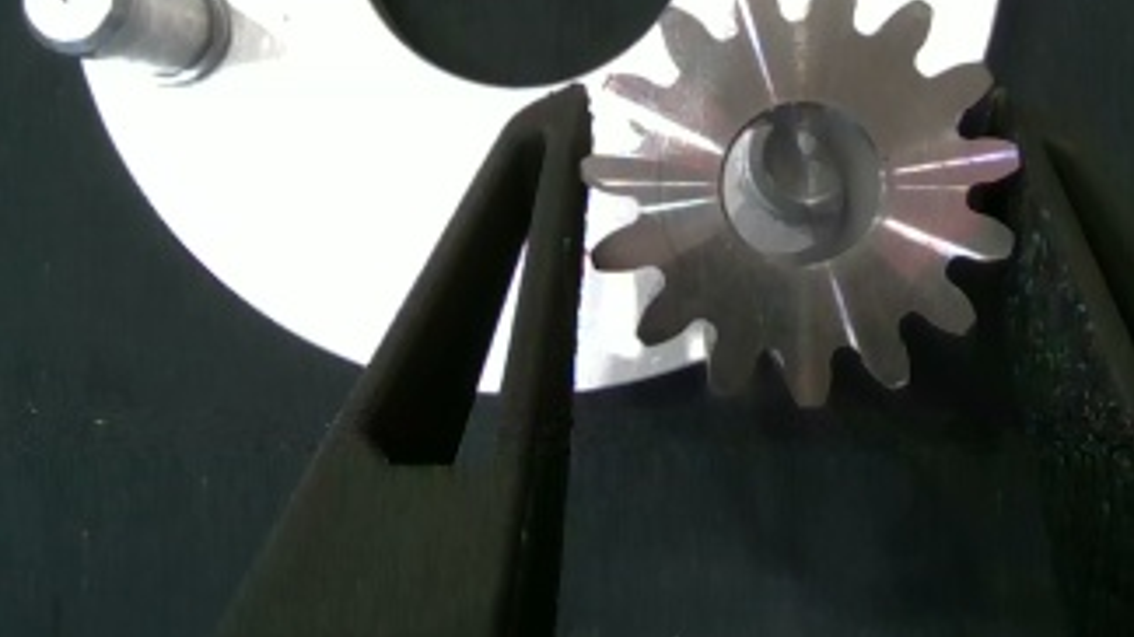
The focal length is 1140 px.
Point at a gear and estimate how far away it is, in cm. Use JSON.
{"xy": [803, 169], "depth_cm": 11.1}
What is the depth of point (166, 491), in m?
0.170
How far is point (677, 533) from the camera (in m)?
0.167
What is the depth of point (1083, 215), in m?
0.101
